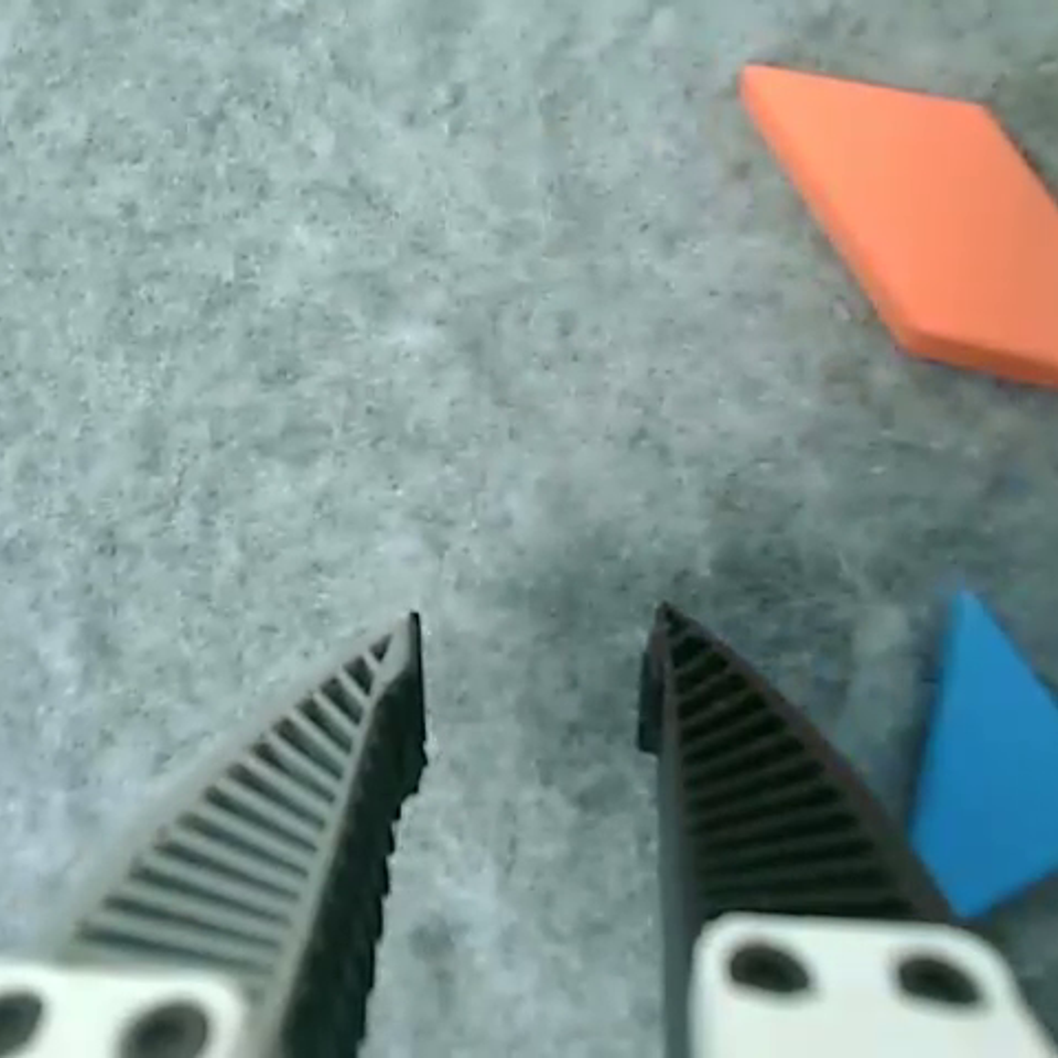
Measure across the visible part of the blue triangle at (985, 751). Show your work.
Physical span ≈ 2.1 cm
Opposite edges: (918, 798), (1054, 704)
Apparent span = sqrt((1054 - 918)^2 + (798 - 704)^2) = 165 px
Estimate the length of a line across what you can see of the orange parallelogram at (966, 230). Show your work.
Physical span ≈ 2.6 cm
Opposite edges: (873, 299), (1037, 180)
Apparent span = sqrt((1037 - 873)^2 + (299 - 180)^2) = 203 px
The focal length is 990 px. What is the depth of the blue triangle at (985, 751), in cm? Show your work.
Depth = focal length * physical span / apparent span = 990 * 2.1 / 165 = 12.6 cm
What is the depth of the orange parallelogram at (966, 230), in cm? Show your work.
Depth = focal length * physical span / apparent span = 990 * 2.6 / 203 = 12.7 cm
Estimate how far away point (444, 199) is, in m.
0.17
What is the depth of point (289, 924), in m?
0.08
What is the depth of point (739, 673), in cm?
11.5
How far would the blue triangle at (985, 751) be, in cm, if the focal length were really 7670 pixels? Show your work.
Depth = focal length * physical span / apparent span = 7670 * 2.1 / 165 = 97.6 cm
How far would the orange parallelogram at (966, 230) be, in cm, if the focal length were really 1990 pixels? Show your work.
Depth = focal length * physical span / apparent span = 1990 * 2.6 / 203 = 25.5 cm
